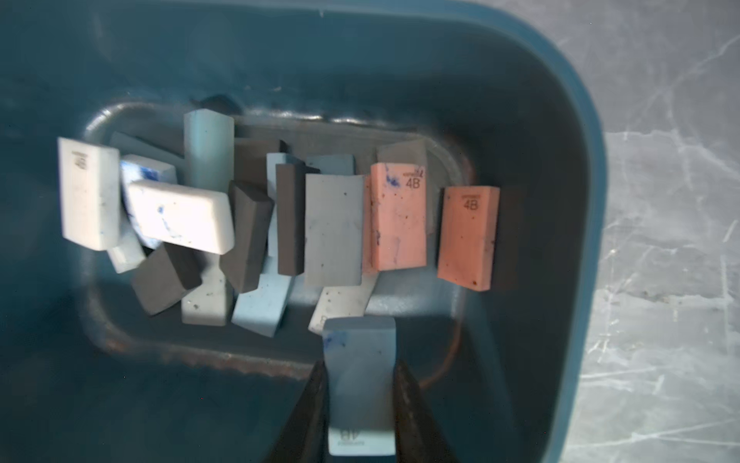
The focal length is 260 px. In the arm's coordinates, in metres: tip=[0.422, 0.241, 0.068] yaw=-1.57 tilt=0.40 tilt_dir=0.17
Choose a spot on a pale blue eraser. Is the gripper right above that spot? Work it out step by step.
Pale blue eraser: pixel (359, 381)
Going straight down, the gripper lands at: (363, 374)
Error right in the picture ≈ -0.001 m
Error up in the picture ≈ 0.003 m
Picture right, in the arm's axes = (cos(yaw), sin(yaw)) = (cos(-1.57), sin(-1.57)) = (0.001, -1.000)
Picture up, in the arm's axes = (-sin(yaw), cos(yaw)) = (1.000, 0.001)
Move = error right × picture right + error up × picture up = -0.001 × (0.001, -1.000) + 0.003 × (1.000, 0.001) = (0.003, 0.001) m
New position = tip + move = (0.422, 0.241) + (0.003, 0.001) = (0.425, 0.242) m
Distance to move = √(0.003² + 0.001²) = 0.003 m
Lined up (within 0.02 m)? 0.003 < 0.02, so yes
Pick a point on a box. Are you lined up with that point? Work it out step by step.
Box: pixel (581, 160)
Going straight down, the gripper lands at: (363, 374)
Error right in the picture ≈ 0.063 m
Error up in the picture ≈ 0.070 m
Picture right, in the arm's axes = (cos(yaw), sin(yaw)) = (cos(-1.57), sin(-1.57)) = (0.001, -1.000)
Picture up, in the arm's axes = (-sin(yaw), cos(yaw)) = (1.000, 0.001)
Move = error right × picture right + error up × picture up = 0.063 × (0.001, -1.000) + 0.070 × (1.000, 0.001) = (0.070, -0.063) m
New position = tip + move = (0.422, 0.241) + (0.070, -0.063) = (0.492, 0.178) m
Distance to move = √(0.070² + (-0.063)²) = 0.094 m
Lined up (within 0.02 m)? 0.094 ≥ 0.02, so no
